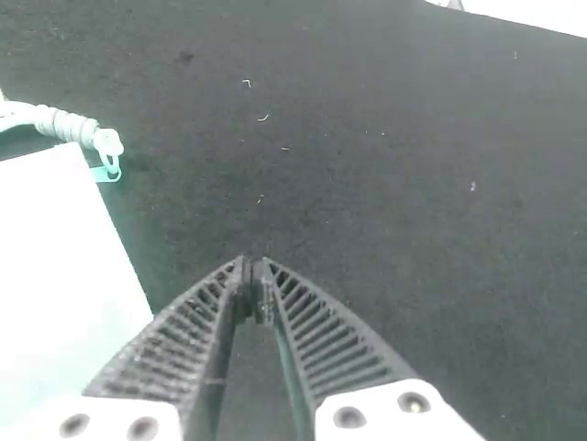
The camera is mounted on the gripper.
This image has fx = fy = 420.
Would you say pixel x=234, y=160 is behind pixel x=437, y=356, depth-wise, from the camera's view?
[A] No [B] Yes
Answer:
B
How much is the distance from pixel x=276, y=62 to pixel x=437, y=356?
[A] 16.4 in [B] 8.3 in
Answer:
B
How far does pixel x=276, y=62 lie from the point of view of this shot?
[A] 6.9 in [B] 11.5 in [C] 19.0 in [D] 4.2 in
Answer:
B
I'm wondering how far pixel x=424, y=197 is from pixel x=271, y=28.
[A] 4.5 in [B] 6.7 in
Answer:
B
Which is farther away in this picture, pixel x=424, y=197 or pixel x=271, y=28?
[A] pixel x=271, y=28 [B] pixel x=424, y=197
Answer:
A
